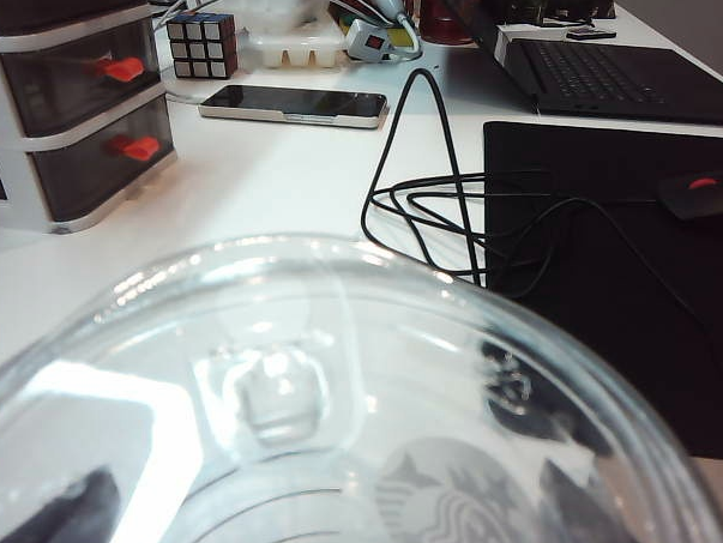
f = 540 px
Question: How far is the surface at (249, 34) located from the surface at (184, 133)?
Options: 11.2 centimetres | 99.7 centimetres | 48.1 centimetres | 23.2 centimetres
Answer: 23.2 centimetres

Question: How far is the surface at (259, 301) located from the surface at (252, 30)?
Options: 214.5 centimetres | 46.7 centimetres | 100.1 centimetres
Answer: 46.7 centimetres

Question: How far is the surface at (378, 103) located from the surface at (124, 260)?
Options: 17.9 centimetres | 29.9 centimetres | 49.9 centimetres
Answer: 29.9 centimetres

